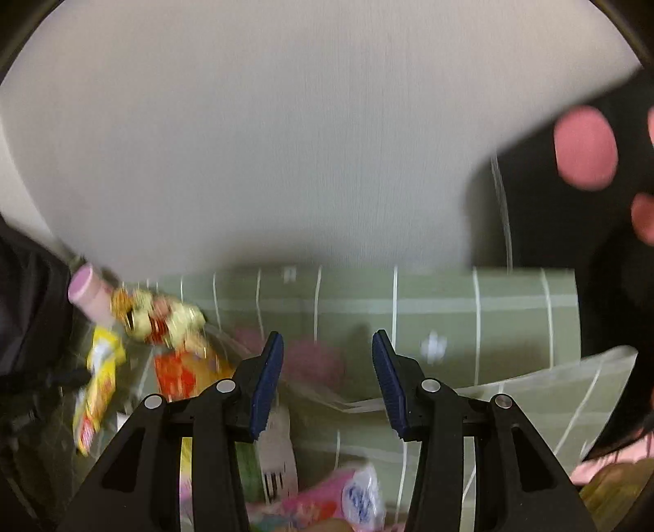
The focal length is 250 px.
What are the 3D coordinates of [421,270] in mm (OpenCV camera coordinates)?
(56, -3, 143)

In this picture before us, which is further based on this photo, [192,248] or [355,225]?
[192,248]

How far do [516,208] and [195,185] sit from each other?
0.619 feet

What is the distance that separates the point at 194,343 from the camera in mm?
173

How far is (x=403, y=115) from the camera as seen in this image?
0.095 meters

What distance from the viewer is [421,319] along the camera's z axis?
0.425 feet

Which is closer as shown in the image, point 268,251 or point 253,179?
point 253,179

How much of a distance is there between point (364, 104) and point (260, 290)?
0.454 ft

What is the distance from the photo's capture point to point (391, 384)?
0.082 meters

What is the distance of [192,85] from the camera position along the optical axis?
0.285ft

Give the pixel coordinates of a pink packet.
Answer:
(327, 503)

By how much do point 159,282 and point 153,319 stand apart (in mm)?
66

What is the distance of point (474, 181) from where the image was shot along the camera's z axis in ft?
0.371

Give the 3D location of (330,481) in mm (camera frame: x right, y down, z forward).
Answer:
(2, 133, 124)

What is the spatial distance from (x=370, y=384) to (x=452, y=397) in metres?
0.072

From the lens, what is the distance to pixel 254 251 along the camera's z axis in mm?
182

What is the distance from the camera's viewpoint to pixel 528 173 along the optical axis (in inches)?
3.40

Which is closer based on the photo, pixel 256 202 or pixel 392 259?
pixel 256 202
